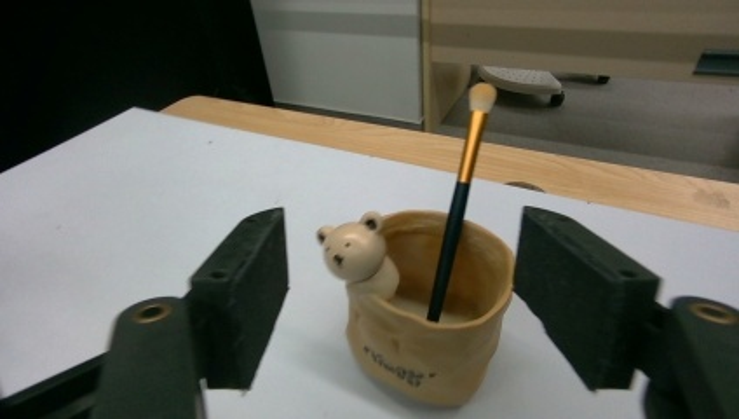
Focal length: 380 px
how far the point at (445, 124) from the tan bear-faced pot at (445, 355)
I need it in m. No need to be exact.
Close to 1.59 m.
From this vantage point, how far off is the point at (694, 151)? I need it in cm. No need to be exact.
Somewhere near 133 cm.
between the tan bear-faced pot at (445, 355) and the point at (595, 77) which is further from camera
I think the point at (595, 77).
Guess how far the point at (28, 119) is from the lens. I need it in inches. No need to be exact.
43 in from the camera.
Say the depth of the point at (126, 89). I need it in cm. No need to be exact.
I'd say 131 cm.
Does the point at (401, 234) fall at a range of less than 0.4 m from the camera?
yes
